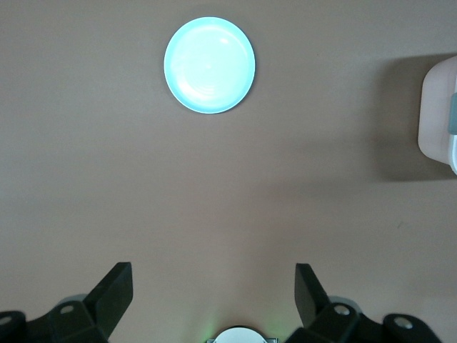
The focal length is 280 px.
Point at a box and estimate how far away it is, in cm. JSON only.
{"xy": [438, 115], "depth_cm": 49.3}
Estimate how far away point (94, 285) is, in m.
0.70
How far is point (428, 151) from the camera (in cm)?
54.6
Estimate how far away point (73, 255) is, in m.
0.69
